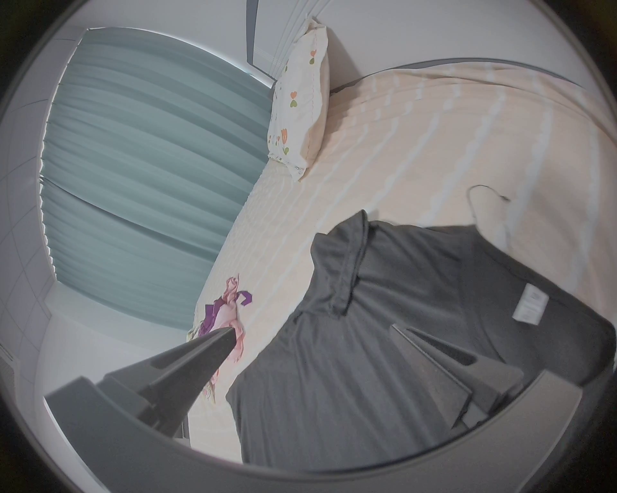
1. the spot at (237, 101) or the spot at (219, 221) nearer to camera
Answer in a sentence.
Of the two, the spot at (237, 101) and the spot at (219, 221), the one nearest the camera is the spot at (237, 101).
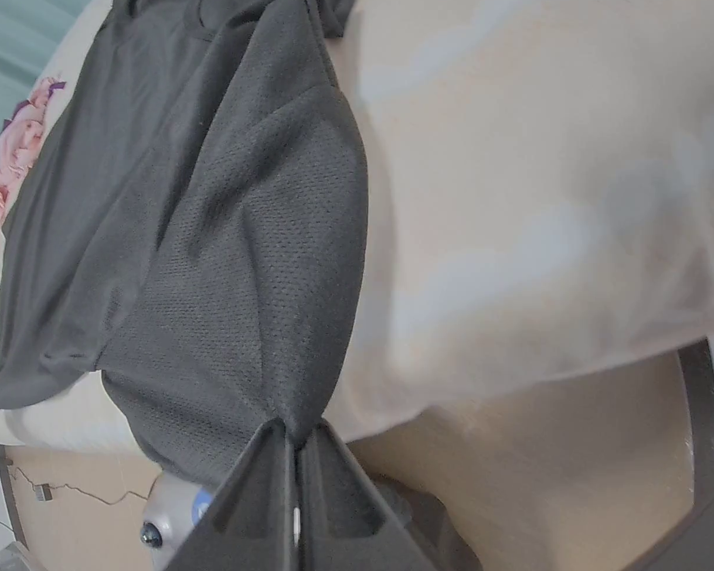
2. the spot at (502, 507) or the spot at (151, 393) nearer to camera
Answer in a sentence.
Of the two, the spot at (502, 507) and the spot at (151, 393), the one nearest the camera is the spot at (151, 393).
